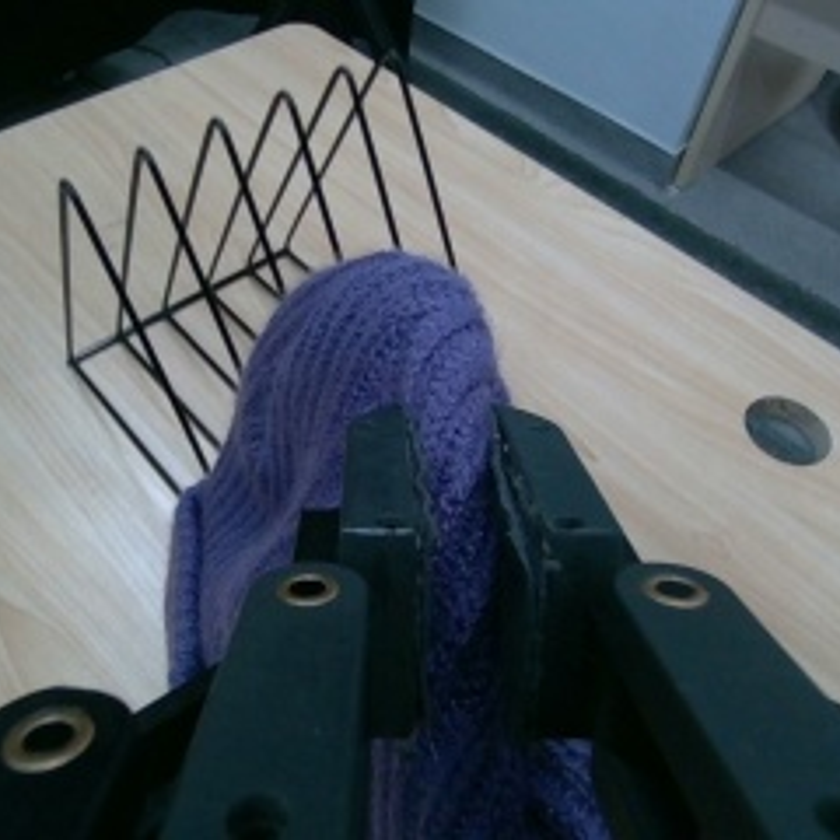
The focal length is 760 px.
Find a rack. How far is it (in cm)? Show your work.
Location: (169, 302)
Edge pixels: (69, 355), (439, 207)
Apparent size = sqrt((439 - 69)**2 + (355 - 207)**2) = 399 px
Physical size ~ 26.9 cm
Distance = focal length * physical size / apparent size = 760 * 26.9 / 399 = 51.2 cm
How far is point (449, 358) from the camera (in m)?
0.12
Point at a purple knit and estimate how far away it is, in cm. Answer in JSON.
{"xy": [365, 358], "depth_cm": 12.6}
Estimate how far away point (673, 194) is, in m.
1.52
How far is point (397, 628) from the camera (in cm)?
7.8
